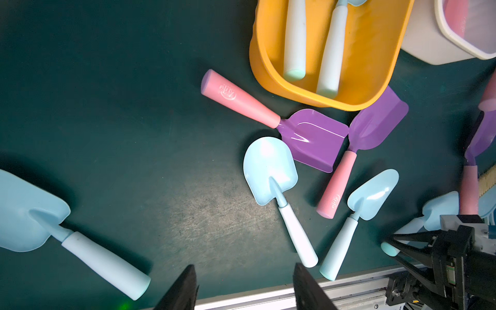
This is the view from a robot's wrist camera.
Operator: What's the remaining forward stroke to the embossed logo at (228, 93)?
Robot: About 0.138 m.
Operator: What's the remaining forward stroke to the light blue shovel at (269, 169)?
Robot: About 0.146 m.
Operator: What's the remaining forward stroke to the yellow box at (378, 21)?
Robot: About 0.199 m.
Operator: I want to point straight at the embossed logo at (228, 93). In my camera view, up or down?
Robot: Up.
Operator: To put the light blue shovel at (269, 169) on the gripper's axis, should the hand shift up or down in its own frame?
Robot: Down.
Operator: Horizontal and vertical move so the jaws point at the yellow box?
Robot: Right by 0.162 m / up by 0.137 m.
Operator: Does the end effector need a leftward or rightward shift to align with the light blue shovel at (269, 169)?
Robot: Right.
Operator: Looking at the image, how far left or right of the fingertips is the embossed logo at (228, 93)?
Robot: Left by 0.019 m.
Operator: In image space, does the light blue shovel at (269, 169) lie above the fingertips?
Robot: Yes.
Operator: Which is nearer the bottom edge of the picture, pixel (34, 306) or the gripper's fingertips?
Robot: Pixel (34, 306).
